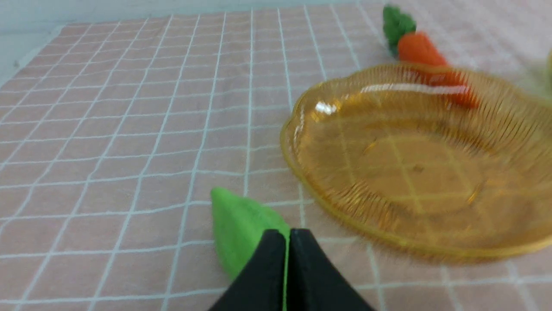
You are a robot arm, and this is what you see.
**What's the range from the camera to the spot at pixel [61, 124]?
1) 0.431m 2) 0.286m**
1) 0.431m

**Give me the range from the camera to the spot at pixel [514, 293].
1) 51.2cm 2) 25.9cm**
2) 25.9cm

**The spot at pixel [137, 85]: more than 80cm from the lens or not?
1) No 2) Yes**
1) No

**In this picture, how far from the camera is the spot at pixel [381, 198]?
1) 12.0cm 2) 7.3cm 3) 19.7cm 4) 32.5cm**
4) 32.5cm

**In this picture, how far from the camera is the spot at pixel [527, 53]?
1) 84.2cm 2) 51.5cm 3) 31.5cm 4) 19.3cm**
2) 51.5cm

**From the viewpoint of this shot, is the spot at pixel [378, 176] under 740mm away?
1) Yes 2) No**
1) Yes

